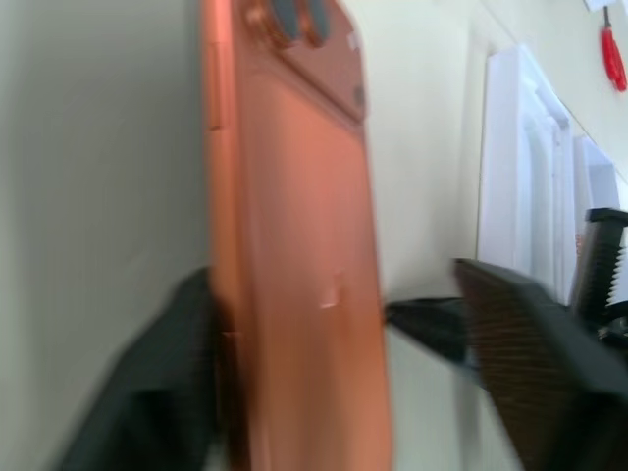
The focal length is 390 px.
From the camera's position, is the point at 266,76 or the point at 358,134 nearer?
the point at 266,76

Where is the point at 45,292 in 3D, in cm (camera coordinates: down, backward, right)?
(1.2, -8.3, -5.8)

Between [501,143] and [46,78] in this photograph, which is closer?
[46,78]

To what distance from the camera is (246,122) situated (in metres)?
0.085

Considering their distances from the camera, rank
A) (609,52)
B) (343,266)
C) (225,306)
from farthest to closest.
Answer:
(609,52), (343,266), (225,306)

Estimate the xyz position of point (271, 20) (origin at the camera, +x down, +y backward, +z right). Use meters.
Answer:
(-0.053, -0.094, -0.010)

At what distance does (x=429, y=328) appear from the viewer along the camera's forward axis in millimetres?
149

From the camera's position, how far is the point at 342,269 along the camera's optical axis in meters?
0.127

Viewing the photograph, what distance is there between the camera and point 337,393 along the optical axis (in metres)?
0.112

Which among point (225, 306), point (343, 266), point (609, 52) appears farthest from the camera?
point (609, 52)

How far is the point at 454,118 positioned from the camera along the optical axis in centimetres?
22.9

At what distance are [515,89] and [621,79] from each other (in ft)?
1.522

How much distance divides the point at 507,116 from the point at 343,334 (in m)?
0.199

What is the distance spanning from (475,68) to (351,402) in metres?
0.234

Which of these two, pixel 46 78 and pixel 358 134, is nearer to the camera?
pixel 46 78

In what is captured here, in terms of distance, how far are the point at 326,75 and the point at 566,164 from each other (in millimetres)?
274

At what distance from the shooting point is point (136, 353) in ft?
0.216

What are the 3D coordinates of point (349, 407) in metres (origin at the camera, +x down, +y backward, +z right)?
(0.052, -0.118, 0.011)

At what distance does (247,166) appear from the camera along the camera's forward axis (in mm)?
83

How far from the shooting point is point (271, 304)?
84 mm

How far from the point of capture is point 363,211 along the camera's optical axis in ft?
0.474

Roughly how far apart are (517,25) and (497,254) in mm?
219

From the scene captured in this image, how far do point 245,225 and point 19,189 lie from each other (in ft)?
0.166
